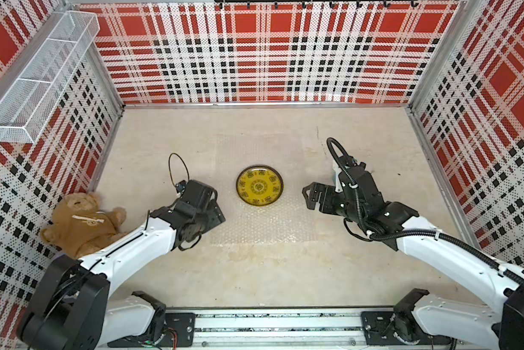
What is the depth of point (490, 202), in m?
0.888
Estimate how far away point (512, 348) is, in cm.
43.5
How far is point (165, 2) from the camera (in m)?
0.954
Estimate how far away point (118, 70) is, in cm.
115.1
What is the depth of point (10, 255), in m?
0.724
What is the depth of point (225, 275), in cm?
83.8
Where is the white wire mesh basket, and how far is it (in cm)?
(16, 118), 69.1 cm
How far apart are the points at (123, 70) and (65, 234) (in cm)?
60.6
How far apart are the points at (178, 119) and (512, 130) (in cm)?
105.2
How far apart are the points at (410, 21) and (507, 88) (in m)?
0.347
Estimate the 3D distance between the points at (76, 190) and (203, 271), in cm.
49.3
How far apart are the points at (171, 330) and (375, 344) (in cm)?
47.8
